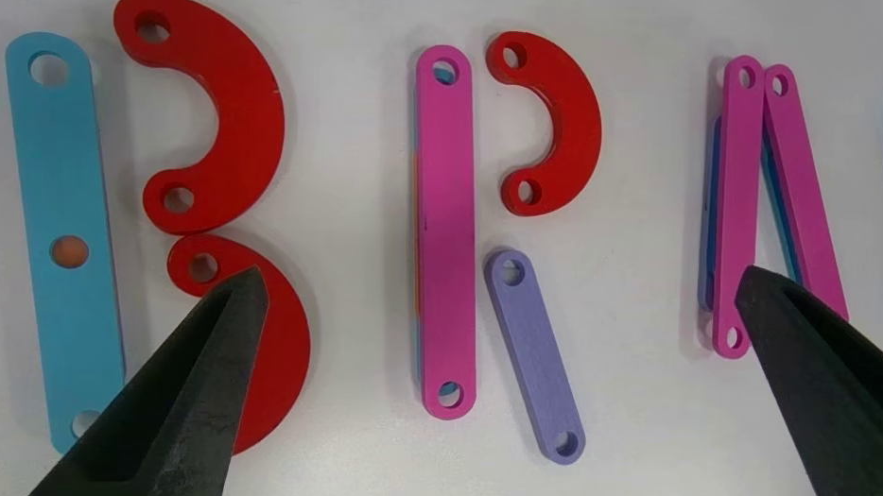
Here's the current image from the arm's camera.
### What is the real-world size of the blue strip seen at (51, 107) at its longest?
A: 0.21m
B: 0.11m
C: 0.76m
D: 0.40m
B

### From the camera, how far is the long pink strip seen at (740, 97)?
A: 0.73m
B: 0.44m
C: 0.26m
D: 0.16m
C

### Guess how far the blue strip seen at (51, 107) is from the lens.
A: 0.34m
B: 1.35m
C: 0.17m
D: 0.67m
C

